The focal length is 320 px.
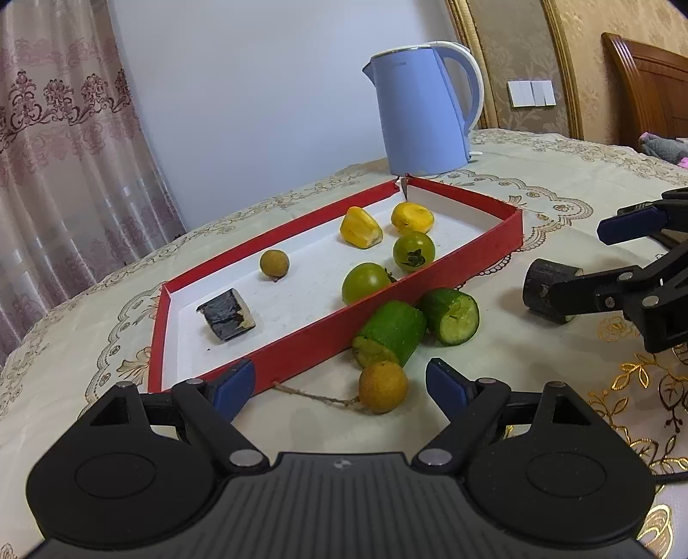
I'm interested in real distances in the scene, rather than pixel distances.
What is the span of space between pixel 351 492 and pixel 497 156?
23.84 inches

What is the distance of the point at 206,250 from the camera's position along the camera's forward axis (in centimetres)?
46.8

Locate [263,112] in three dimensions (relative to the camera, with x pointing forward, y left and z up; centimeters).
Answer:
(103.3, 28.8, 63.5)

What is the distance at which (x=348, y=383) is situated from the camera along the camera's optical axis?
18.3 cm

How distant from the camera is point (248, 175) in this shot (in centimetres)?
115.9

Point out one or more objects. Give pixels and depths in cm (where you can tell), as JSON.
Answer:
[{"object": "pink curtain", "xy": [65, 151]}, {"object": "small longan", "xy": [274, 265], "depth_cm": 30.1}, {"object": "blue kettle", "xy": [419, 112], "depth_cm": 45.8}, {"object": "red tray", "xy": [301, 344], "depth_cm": 18.5}, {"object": "tablecloth", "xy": [538, 344], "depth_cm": 16.2}]

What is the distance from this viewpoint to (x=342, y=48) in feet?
2.928

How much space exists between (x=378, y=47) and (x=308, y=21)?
0.868 feet

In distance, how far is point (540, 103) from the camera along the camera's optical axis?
2.529 feet

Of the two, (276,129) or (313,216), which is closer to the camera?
(313,216)

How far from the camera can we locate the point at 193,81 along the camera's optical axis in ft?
3.109

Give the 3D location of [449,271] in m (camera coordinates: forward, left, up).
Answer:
(0.215, -0.075, 0.010)

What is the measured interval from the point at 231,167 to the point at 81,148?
1.999 feet

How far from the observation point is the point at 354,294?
216 millimetres

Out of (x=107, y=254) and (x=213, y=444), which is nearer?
(x=213, y=444)

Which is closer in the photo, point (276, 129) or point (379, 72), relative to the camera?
point (379, 72)

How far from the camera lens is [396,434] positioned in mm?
144

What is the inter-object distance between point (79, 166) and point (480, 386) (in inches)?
47.69
